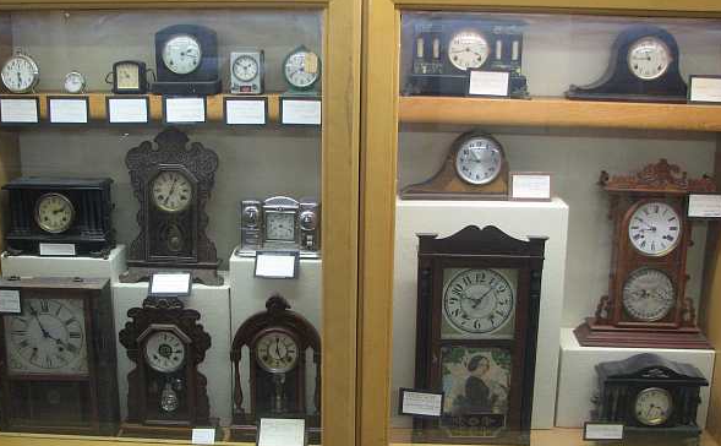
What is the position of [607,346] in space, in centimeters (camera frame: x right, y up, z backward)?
(54, -27, -152)

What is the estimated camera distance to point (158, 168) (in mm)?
1432

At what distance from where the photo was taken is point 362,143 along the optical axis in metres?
1.19

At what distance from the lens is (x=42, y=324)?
146 centimetres

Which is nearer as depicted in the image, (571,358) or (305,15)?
(305,15)

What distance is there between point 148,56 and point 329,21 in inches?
16.9

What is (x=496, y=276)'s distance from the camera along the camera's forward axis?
4.68 ft

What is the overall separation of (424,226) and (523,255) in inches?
8.2

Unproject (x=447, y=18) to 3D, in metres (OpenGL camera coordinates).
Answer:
(0.15, 0.35, -1.20)

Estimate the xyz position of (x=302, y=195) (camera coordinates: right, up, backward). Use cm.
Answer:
(-11, 5, -136)

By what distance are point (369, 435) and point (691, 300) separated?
768 mm

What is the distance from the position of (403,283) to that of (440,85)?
1.29 feet

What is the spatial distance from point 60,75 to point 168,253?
0.41 meters

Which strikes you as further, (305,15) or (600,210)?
(600,210)

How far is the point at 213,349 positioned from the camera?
1479 mm

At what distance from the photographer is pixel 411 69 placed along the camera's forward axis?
1.26 m

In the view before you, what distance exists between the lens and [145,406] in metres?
1.50

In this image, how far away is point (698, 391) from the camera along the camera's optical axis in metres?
1.47

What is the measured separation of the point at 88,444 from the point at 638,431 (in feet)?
3.77

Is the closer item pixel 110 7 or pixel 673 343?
pixel 110 7

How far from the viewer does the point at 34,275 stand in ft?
4.72
